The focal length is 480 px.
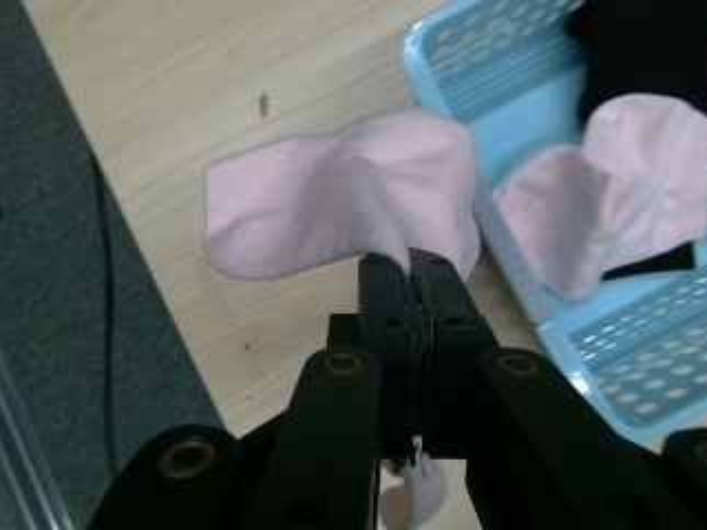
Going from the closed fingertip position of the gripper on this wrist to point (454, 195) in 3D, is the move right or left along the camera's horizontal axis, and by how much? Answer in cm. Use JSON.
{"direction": "right", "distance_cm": 2.3}

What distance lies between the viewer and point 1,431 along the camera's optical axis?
95.3 centimetres

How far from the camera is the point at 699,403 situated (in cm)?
20.4

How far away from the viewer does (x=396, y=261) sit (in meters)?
0.120

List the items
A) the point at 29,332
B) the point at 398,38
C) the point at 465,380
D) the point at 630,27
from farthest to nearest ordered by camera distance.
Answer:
the point at 29,332, the point at 398,38, the point at 630,27, the point at 465,380

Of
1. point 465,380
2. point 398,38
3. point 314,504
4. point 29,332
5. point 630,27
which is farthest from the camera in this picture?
point 29,332

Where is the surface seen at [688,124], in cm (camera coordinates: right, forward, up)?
(18.0, 25.3, 7.5)

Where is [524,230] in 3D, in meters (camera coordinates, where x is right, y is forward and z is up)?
(0.102, 0.283, 0.020)

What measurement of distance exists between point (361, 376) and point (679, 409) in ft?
0.661

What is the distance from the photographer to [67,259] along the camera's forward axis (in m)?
0.957

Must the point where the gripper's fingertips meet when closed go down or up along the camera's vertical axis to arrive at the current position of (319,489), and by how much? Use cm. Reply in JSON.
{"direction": "down", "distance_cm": 1.7}

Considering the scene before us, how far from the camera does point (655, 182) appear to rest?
256 mm

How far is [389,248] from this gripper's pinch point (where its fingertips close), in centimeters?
1.6

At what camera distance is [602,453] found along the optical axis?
55mm

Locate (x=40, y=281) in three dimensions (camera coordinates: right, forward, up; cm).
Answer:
(-62.3, 95.9, -3.3)

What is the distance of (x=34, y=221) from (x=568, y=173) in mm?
1036

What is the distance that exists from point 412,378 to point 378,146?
0.097 metres

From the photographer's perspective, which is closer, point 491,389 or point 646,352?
point 491,389

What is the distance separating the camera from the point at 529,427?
60mm

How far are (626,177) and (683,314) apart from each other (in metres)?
0.095

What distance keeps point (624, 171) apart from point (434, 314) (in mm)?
222

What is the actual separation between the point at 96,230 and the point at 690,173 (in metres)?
0.984

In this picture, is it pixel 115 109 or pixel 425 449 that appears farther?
pixel 115 109

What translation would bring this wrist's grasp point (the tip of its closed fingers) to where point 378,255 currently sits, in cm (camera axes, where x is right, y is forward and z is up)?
(-0.5, 0.9, 1.0)

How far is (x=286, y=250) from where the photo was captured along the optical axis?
16.5cm

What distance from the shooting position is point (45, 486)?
94.6 centimetres

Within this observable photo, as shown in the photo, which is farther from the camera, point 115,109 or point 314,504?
point 115,109
